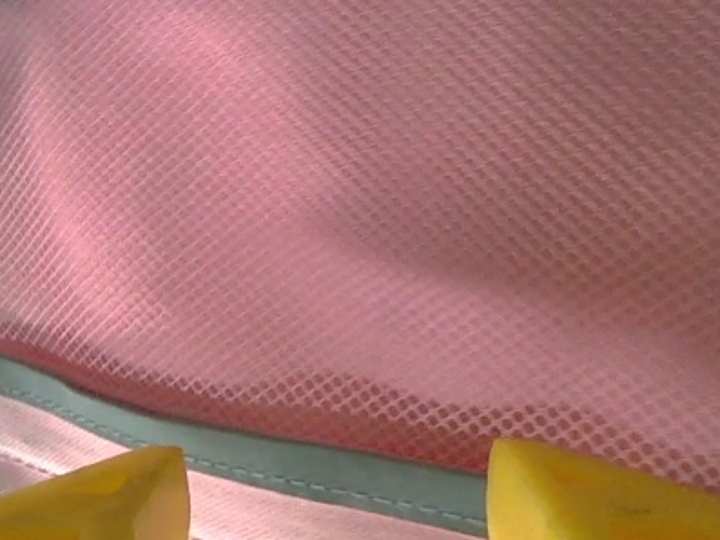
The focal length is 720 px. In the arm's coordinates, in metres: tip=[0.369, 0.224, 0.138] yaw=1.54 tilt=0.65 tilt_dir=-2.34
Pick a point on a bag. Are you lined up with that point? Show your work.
Bag: pixel (352, 171)
Going straight down, the gripper lands at: (438, 401)
Gap right in the image ≈ -0.014 m
Gap up in the image ≈ 0.041 m
Image right, in the arm's axes = (cos(yaw), sin(yaw)) = (cos(1.54), sin(1.54)) = (0.031, 1.000)
Image up, in the arm's axes = (-sin(yaw), cos(yaw)) = (-1.000, 0.031)
Move = gap right · image right + gap up · image up = -0.014 · (0.031, 1.000) + 0.041 · (-1.000, 0.031) = (-0.041, -0.013) m
Target = tip + move = (0.369, 0.224) + (-0.041, -0.013) = (0.328, 0.211) m
Distance to move = √((-0.041)² + (-0.013)²) = 0.043 m
Lined up (within 0.02 m)? 0.043 ≥ 0.02, so no
